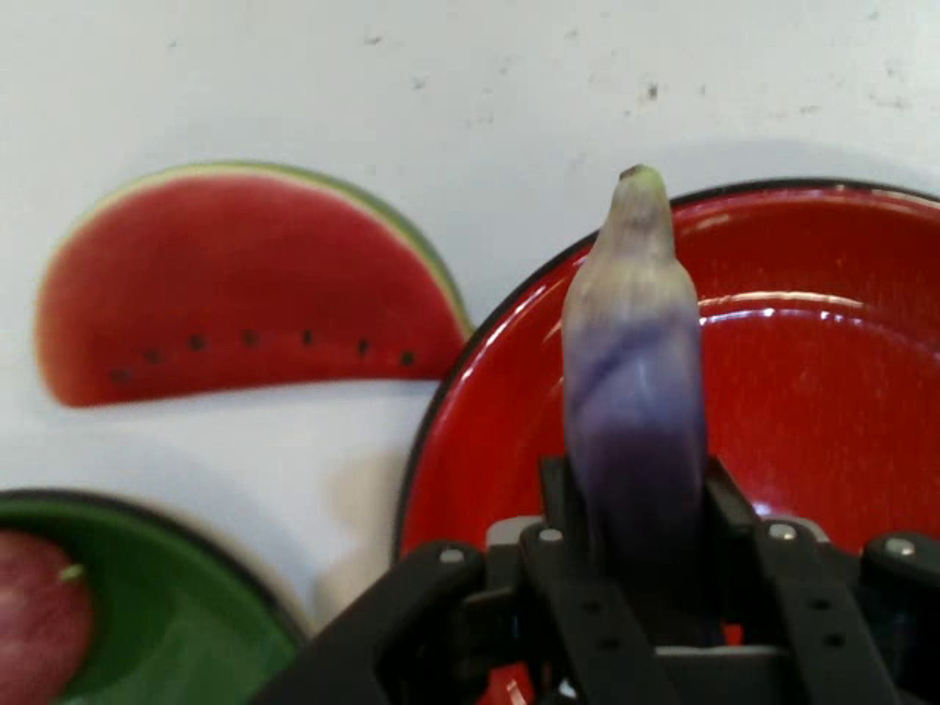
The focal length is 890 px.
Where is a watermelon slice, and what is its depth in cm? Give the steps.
Location: (241, 310)
Endpoints: (37, 293), (442, 262)
Apparent size = sqrt((442 - 37)**2 + (293 - 262)**2) = 406 px
Actual size ~ 13.5 cm
Depth = focal length * actual size / apparent size = 890 * 13.5 / 406 = 29.6 cm
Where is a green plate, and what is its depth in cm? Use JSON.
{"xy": [147, 646], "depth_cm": 29.6}
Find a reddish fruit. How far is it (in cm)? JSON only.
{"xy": [35, 616], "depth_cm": 26.9}
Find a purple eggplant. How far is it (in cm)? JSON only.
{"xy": [635, 397], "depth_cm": 14.8}
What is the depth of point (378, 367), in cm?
30.2
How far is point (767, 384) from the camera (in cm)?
29.4
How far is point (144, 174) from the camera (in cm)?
33.3
